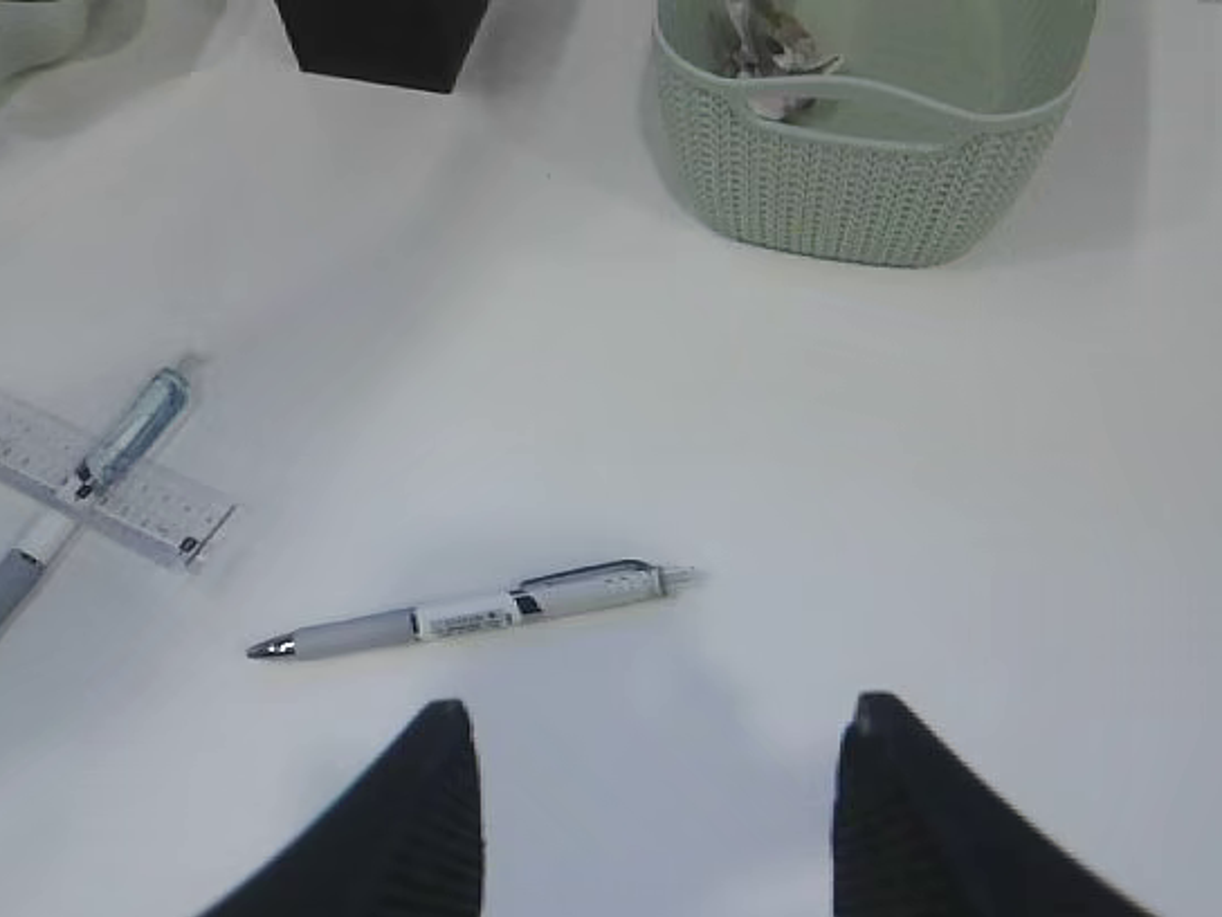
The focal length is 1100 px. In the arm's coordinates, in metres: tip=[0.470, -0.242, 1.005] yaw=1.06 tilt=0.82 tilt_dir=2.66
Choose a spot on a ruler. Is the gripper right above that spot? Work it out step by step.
Ruler: pixel (156, 511)
Where the gripper would land: (662, 872)
Offset right in the picture ≈ -0.177 m
Offset up in the picture ≈ 0.126 m
Picture right, in the arm's axes = (cos(yaw), sin(yaw)) = (cos(1.06), sin(1.06)) = (0.489, 0.872)
Picture up, in the arm's axes = (-sin(yaw), cos(yaw)) = (-0.872, 0.489)
Move = offset right × picture right + offset up × picture up = -0.177 × (0.489, 0.872) + 0.126 × (-0.872, 0.489) = (-0.196, -0.093) m
New position = tip + move = (0.470, -0.242) + (-0.196, -0.093) = (0.274, -0.335) m
Length of the move = √((-0.196)² + (-0.093)²) = 0.217 m
Lined up (within 0.02 m)? 0.217 ≥ 0.02, so no
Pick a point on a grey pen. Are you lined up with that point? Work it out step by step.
Grey pen: pixel (160, 403)
Where the gripper would land: (662, 872)
Offset right in the picture ≈ -0.183 m
Offset up in the picture ≈ 0.168 m
Picture right, in the arm's axes = (cos(yaw), sin(yaw)) = (cos(1.06), sin(1.06)) = (0.489, 0.872)
Picture up, in the arm's axes = (-sin(yaw), cos(yaw)) = (-0.872, 0.489)
Move = offset right × picture right + offset up × picture up = -0.183 × (0.489, 0.872) + 0.168 × (-0.872, 0.489) = (-0.236, -0.077) m
New position = tip + move = (0.470, -0.242) + (-0.236, -0.077) = (0.234, -0.319) m
Length of the move = √((-0.236)² + (-0.077)²) = 0.248 m
Lined up (within 0.02 m)? 0.248 ≥ 0.02, so no
